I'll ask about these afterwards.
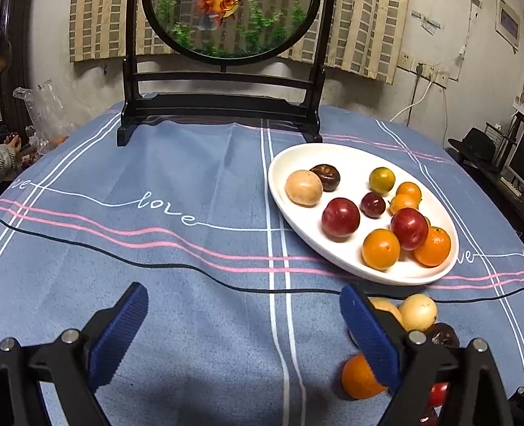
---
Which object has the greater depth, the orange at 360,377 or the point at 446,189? Looks like the point at 446,189.
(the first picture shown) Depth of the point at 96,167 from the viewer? Approximately 299 millimetres.
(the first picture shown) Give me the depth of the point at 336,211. Looks like 234 millimetres.
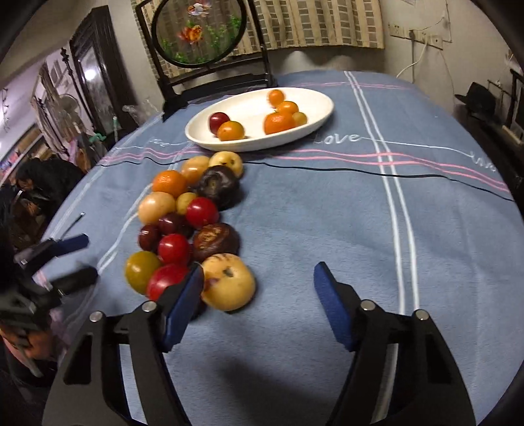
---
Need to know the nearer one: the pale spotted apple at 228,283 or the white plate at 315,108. Looks like the pale spotted apple.
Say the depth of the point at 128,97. Its depth is about 1212 millimetres.
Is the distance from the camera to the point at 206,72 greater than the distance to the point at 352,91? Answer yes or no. yes
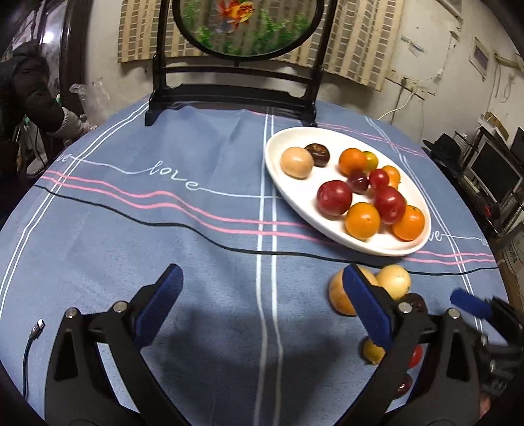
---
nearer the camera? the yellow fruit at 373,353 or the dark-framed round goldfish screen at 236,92 The yellow fruit is closest.
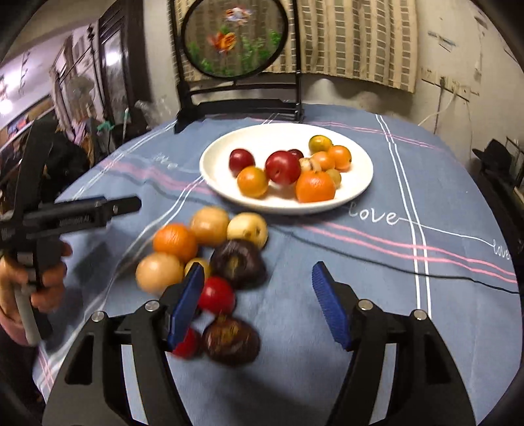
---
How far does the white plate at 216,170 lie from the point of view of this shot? The white plate at 216,170 sits about 292 millimetres away.
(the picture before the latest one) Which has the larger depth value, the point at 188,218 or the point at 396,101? Probably the point at 396,101.
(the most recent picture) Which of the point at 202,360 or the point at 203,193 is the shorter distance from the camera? The point at 202,360 is closest.
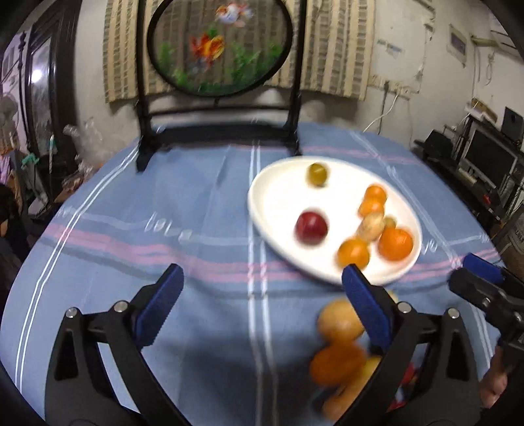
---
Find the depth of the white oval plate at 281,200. 295 millimetres from the camera.
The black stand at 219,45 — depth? 299 millimetres from the camera.
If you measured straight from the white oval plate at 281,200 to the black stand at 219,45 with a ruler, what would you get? They're about 332 millimetres apart.
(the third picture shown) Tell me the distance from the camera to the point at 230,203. Depth: 214 millimetres.
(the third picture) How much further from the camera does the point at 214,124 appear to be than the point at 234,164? Estimated 78 millimetres.
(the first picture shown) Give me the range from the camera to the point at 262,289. I'd say 202 millimetres.
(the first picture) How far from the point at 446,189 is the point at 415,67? roughly 929 millimetres
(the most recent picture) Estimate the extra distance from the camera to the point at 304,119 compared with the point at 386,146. Around 515 millimetres deeper.
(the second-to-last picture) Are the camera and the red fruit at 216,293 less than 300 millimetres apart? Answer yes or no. yes
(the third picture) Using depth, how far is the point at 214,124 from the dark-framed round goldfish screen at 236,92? Close to 113 millimetres.
